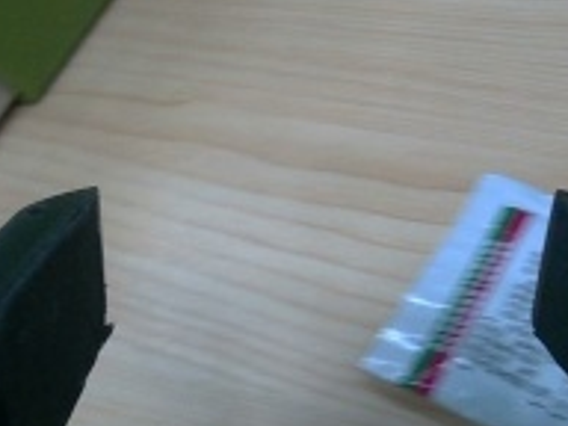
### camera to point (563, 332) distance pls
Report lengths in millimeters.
Looks like 97mm.

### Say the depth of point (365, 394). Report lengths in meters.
Maybe 0.148m.

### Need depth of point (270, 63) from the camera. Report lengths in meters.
It's roughly 0.219m from the lens.

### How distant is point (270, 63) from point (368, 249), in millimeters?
My estimate is 82mm.

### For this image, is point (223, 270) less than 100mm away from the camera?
no

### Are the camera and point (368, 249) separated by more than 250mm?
no

